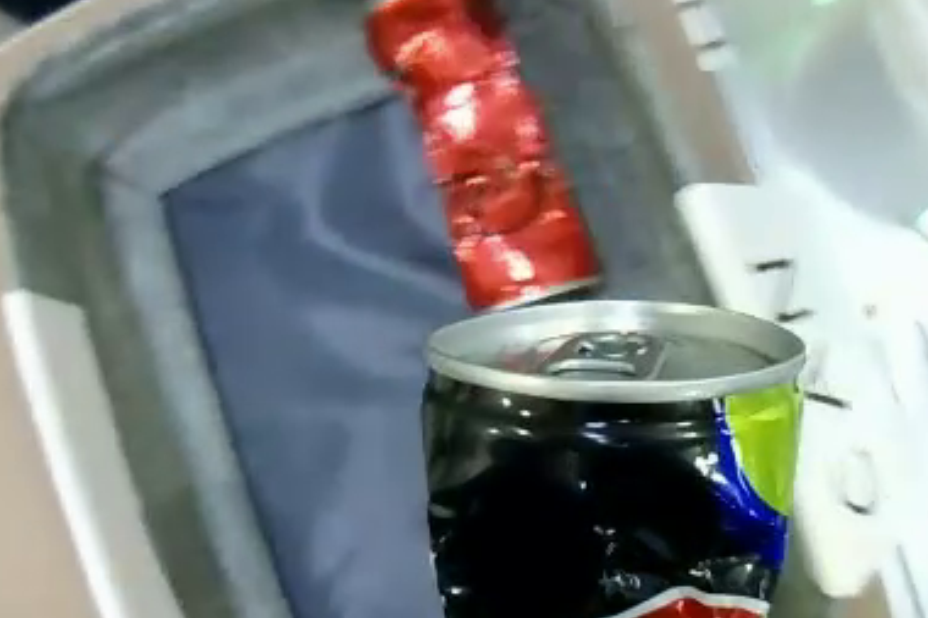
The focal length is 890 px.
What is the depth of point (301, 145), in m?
0.364
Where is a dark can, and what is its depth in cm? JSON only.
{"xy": [614, 440], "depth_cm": 10.1}
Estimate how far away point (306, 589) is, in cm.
35.1
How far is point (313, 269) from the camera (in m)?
0.361
